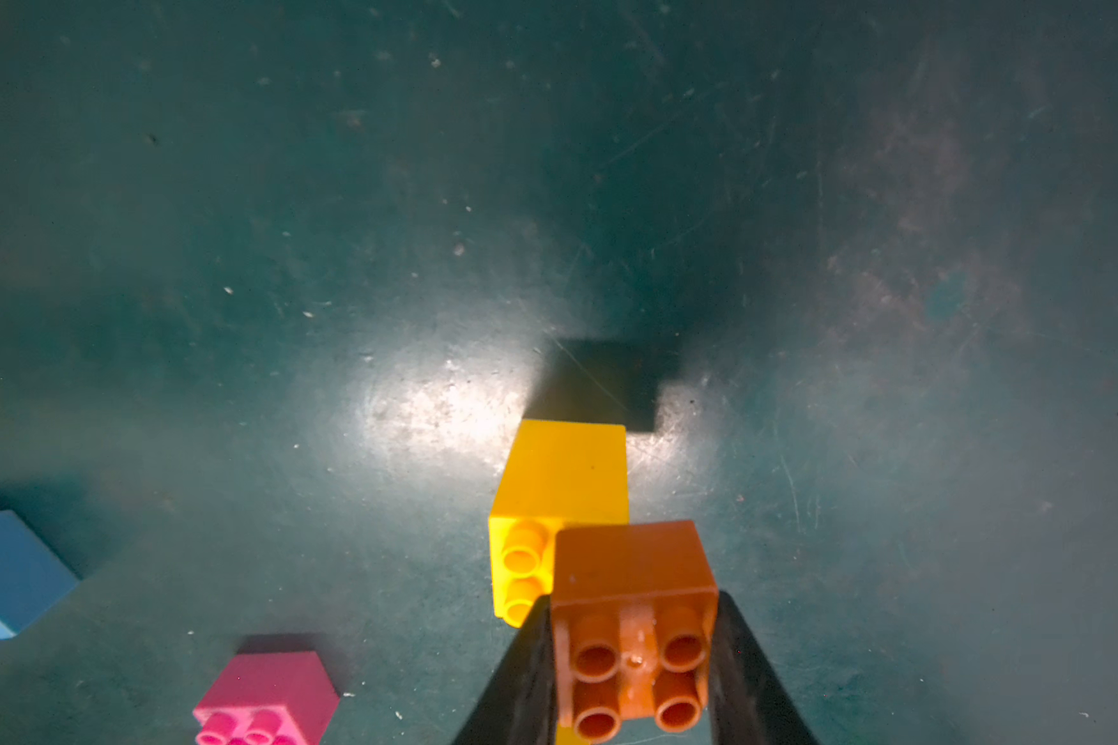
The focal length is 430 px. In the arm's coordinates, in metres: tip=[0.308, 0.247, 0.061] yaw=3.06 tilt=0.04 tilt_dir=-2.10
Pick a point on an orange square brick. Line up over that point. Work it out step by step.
Orange square brick: at (635, 592)
Spot straight below the gripper: (621, 623)
Gap right in the image ≈ 0.002 m
Gap up in the image ≈ 0.024 m
Image right, in the arm's axes = (cos(yaw), sin(yaw)) = (cos(3.06), sin(3.06)) = (-0.997, 0.082)
Image up, in the arm's axes = (-sin(yaw), cos(yaw)) = (-0.082, -0.997)
Move = gap right × image right + gap up × image up = 0.002 × (-0.997, 0.082) + 0.024 × (-0.082, -0.997) = (-0.004, -0.024) m
Goal = tip + move = (0.308, 0.247) + (-0.004, -0.024) = (0.304, 0.223) m
Length of the move = √((-0.004)² + (-0.024)²) = 0.024 m
Lined up to begin with (within 0.02 m)? 0.024 ≥ 0.02, so no
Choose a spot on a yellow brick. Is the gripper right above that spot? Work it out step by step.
Yellow brick: at (563, 488)
Spot straight below the gripper: (621, 623)
Gap right in the image ≈ -0.014 m
Gap up in the image ≈ 0.020 m
Image right, in the arm's axes = (cos(yaw), sin(yaw)) = (cos(3.06), sin(3.06)) = (-0.997, 0.082)
Image up, in the arm's axes = (-sin(yaw), cos(yaw)) = (-0.082, -0.997)
Move = gap right × image right + gap up × image up = -0.014 × (-0.997, 0.082) + 0.020 × (-0.082, -0.997) = (0.012, -0.021) m
Goal = tip + move = (0.308, 0.247) + (0.012, -0.021) = (0.320, 0.226) m
Length of the move = √(0.012² + (-0.021)²) = 0.024 m
Lined up (within 0.02 m)? 0.024 ≥ 0.02, so no
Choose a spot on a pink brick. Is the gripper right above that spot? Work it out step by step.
Pink brick: at (264, 712)
Spot straight below the gripper: (621, 623)
Gap right in the image ≈ -0.127 m
Gap up in the image ≈ -0.080 m
Image right, in the arm's axes = (cos(yaw), sin(yaw)) = (cos(3.06), sin(3.06)) = (-0.997, 0.082)
Image up, in the arm's axes = (-sin(yaw), cos(yaw)) = (-0.082, -0.997)
Move = gap right × image right + gap up × image up = -0.127 × (-0.997, 0.082) + (-0.080) × (-0.082, -0.997) = (0.133, 0.069) m
Goal = tip + move = (0.308, 0.247) + (0.133, 0.069) = (0.441, 0.316) m
Length of the move = √(0.133² + 0.069²) = 0.150 m
Lined up (within 0.02 m)? 0.150 ≥ 0.02, so no
